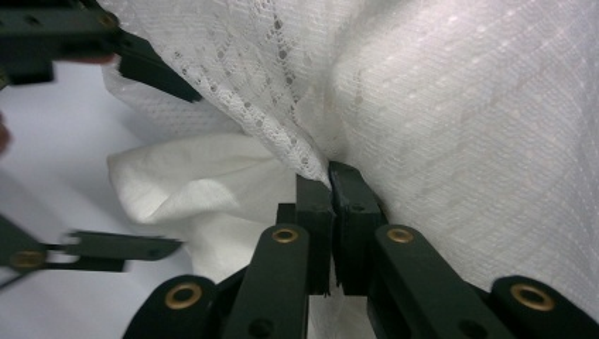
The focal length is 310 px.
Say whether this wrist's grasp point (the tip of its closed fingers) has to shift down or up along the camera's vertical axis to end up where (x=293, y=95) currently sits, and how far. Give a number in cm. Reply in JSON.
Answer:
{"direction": "up", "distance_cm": 3.4}

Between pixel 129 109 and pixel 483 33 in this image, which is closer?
pixel 483 33

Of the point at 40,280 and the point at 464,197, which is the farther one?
the point at 40,280

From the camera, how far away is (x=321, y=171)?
3.83 inches

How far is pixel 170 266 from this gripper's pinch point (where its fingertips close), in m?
0.143

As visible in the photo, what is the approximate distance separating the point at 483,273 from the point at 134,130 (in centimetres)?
25.4

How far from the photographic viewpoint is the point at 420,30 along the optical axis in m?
0.085

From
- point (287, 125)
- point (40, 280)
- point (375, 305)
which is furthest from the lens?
point (40, 280)

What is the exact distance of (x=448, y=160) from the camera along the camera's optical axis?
0.292ft

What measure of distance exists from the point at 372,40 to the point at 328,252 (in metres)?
0.072

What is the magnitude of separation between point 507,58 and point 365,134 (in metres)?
0.043

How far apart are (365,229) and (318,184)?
0.023 meters

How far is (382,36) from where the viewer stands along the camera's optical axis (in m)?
0.097

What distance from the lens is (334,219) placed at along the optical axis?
0.277 ft

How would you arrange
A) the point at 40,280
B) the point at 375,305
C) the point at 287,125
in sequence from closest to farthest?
the point at 375,305, the point at 287,125, the point at 40,280

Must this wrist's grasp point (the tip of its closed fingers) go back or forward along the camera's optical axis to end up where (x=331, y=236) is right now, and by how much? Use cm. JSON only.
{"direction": "back", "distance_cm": 3.1}

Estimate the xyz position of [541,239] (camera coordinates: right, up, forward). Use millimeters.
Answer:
(73, -21, 92)

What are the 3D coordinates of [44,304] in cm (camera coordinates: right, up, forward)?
(-16.1, -8.5, 19.3)

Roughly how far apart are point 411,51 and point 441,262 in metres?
0.057

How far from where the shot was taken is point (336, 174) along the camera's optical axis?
9.7 centimetres

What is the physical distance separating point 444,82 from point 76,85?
31.1cm

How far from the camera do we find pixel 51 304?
19.3cm

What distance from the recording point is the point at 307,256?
6.5 cm

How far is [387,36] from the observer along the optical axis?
92 mm

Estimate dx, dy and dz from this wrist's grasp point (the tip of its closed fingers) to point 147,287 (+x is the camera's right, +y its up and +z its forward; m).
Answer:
(-0.106, -0.067, 0.083)

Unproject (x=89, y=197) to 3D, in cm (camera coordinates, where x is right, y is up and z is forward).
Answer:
(-15.4, -2.0, 22.4)
